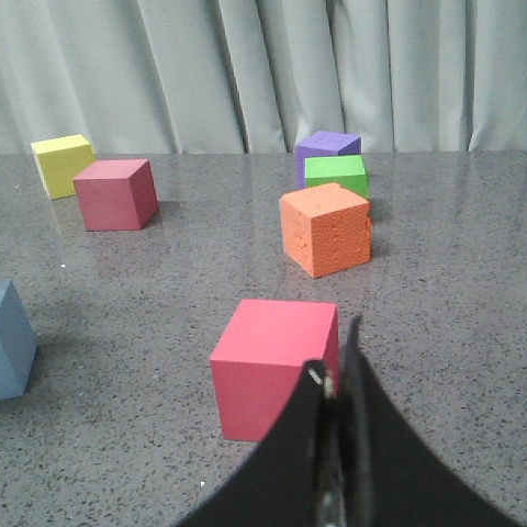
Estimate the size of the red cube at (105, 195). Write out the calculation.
Real size ≈ 8.1 cm
Edge pixels: (77, 197), (155, 193)
Apparent size = √((155 - 77)² + (197 - 193)²) = 78 px
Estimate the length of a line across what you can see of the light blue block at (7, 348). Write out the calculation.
Real size ≈ 8.0 cm
Edge pixels: (7, 280), (7, 397)
Apparent size = 397 - 280 = 117 px
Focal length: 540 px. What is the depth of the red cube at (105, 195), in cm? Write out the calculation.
Distance from the camera = focal length · real size / apparent size = 540 · 8.1 / 78 = 56.1 cm
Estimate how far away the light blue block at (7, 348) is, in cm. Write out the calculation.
Distance from the camera = focal length · real size / apparent size = 540 · 8.0 / 117 = 36.9 cm
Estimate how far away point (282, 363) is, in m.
0.29
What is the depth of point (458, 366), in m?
0.37
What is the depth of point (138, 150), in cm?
83.9
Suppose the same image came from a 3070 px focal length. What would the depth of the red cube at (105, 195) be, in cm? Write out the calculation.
Distance from the camera = focal length · real size / apparent size = 3070 · 8.1 / 78 = 318.8 cm
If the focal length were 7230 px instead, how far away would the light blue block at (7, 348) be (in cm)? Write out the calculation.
Distance from the camera = focal length · real size / apparent size = 7230 · 8.0 / 117 = 494.4 cm
